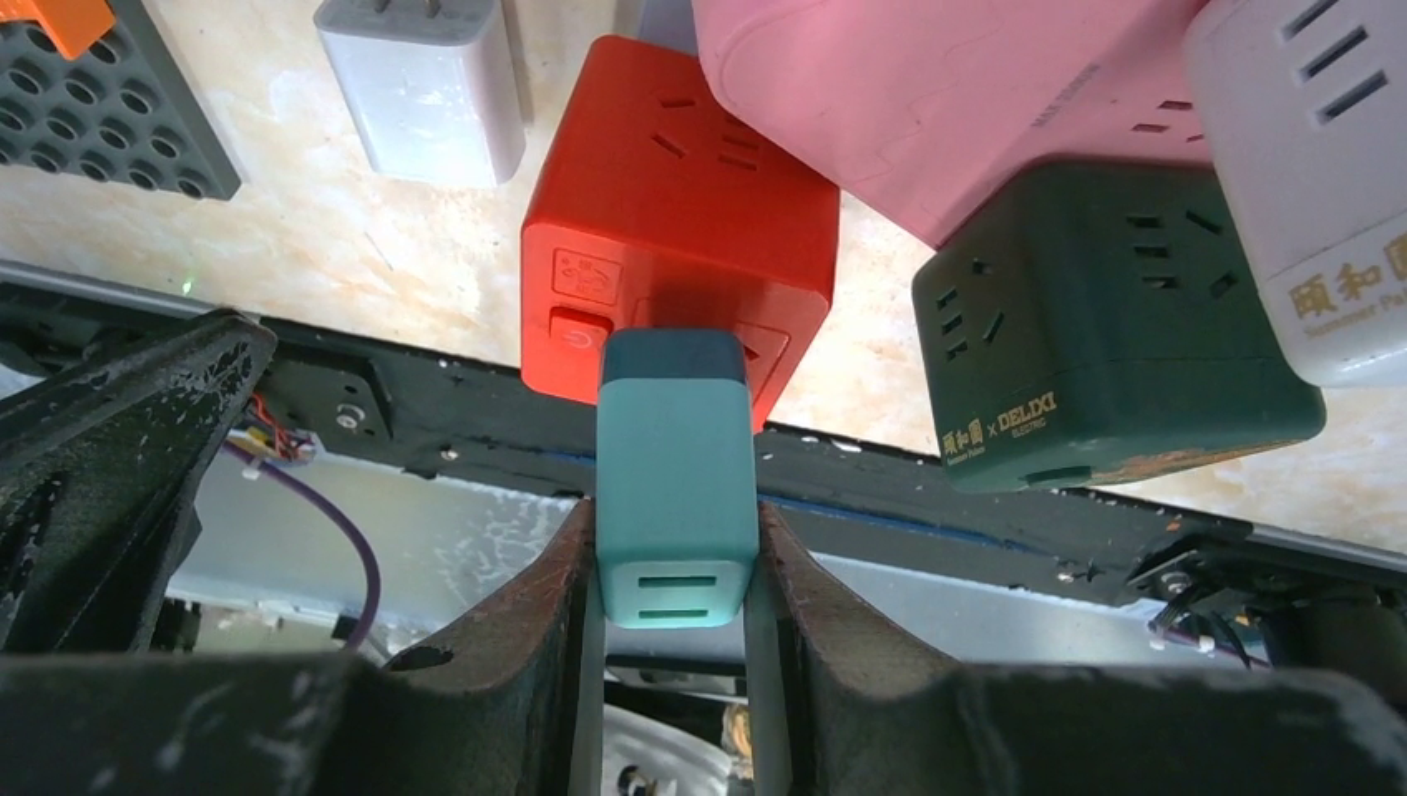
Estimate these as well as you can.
Tell me how far into the scene the teal USB charger plug sits, measured from the camera. In cm, please. A rough figure will do. approximately 12 centimeters
Estimate the actual length of the teal USB charger plug. In cm, please. A rough figure will do. approximately 5 centimeters
What's the spatial distance between the red cube socket located at (681,224) and the dark green cube located at (1110,377), in cm? A rough figure will do. approximately 8 centimeters
Does the teal USB charger plug stretch wider than 1.1 centimeters? (Y/N) Y
